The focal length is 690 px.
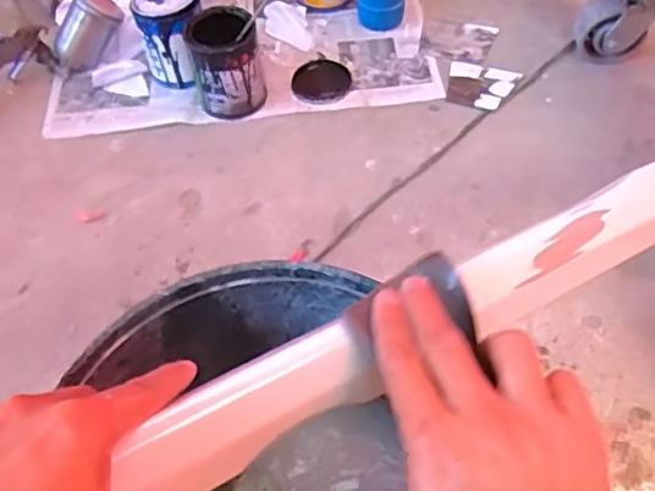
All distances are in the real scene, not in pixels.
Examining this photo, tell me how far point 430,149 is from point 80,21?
22.89 inches

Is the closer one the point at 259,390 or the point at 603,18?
the point at 259,390

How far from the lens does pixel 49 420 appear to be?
270mm

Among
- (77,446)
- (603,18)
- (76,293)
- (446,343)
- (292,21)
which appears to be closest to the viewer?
(77,446)

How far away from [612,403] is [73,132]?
849 mm

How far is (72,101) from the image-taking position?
3.660ft

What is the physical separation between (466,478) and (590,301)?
62.3cm

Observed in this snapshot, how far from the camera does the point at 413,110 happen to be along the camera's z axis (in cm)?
104.5

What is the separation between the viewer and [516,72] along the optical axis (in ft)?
3.53

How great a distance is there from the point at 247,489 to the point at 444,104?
2.233 ft

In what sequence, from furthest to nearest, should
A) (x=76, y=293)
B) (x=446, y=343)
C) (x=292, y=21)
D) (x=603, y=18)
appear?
(x=292, y=21)
(x=603, y=18)
(x=76, y=293)
(x=446, y=343)

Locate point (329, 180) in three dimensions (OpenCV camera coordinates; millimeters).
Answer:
(3, -92, 966)

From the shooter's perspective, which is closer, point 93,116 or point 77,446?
point 77,446

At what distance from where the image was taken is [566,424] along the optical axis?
0.958 ft

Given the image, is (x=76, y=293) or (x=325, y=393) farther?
(x=76, y=293)

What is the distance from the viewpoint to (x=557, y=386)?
0.31 meters

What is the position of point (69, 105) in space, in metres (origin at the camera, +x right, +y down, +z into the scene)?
(-0.418, -0.226, 1.116)

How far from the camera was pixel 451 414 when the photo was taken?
291mm

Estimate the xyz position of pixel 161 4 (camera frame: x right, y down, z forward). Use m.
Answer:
(-0.247, -0.360, 1.030)

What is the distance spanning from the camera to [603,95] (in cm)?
101.4

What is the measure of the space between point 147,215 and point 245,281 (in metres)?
0.48

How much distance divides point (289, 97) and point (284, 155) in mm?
130

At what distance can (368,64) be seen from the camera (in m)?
1.11
